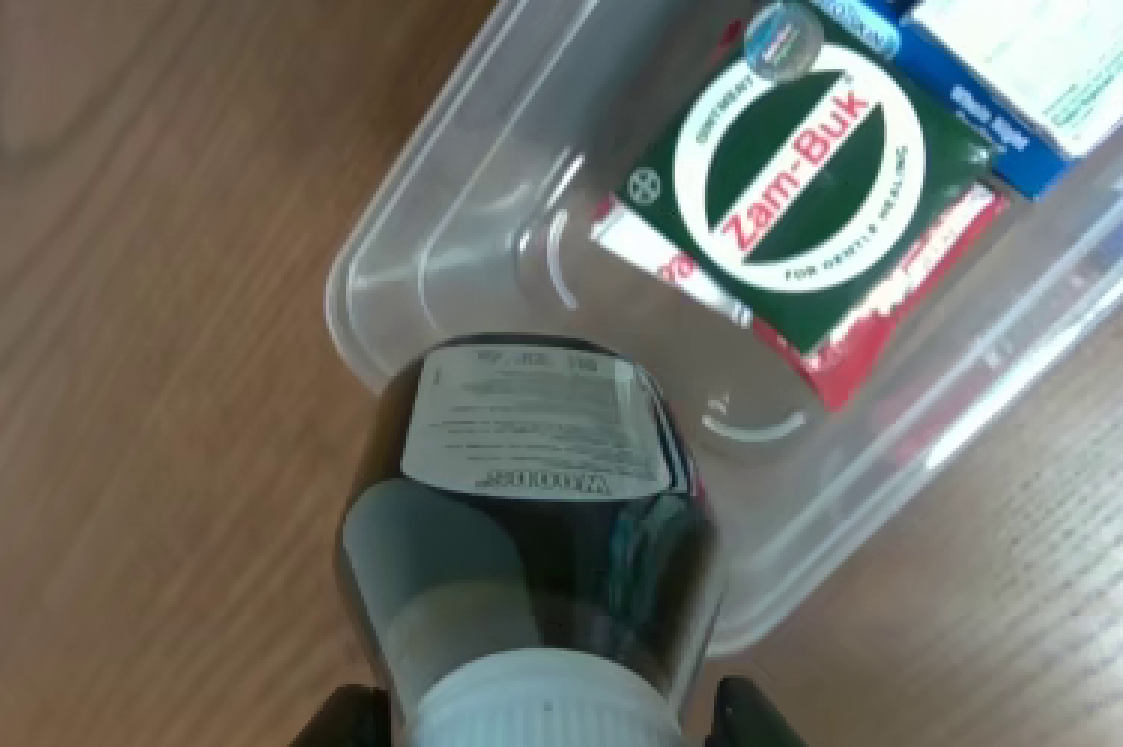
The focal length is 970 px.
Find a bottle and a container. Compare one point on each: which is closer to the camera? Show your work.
Bottle: pixel (530, 572), depth ≈ 11.5 cm
Container: pixel (485, 165), depth ≈ 23.4 cm
Comparison: 11.5 < 23.4
Closer to the camera: bottle
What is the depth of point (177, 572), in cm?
40.0
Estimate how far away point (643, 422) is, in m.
0.145
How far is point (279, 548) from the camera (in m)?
0.379
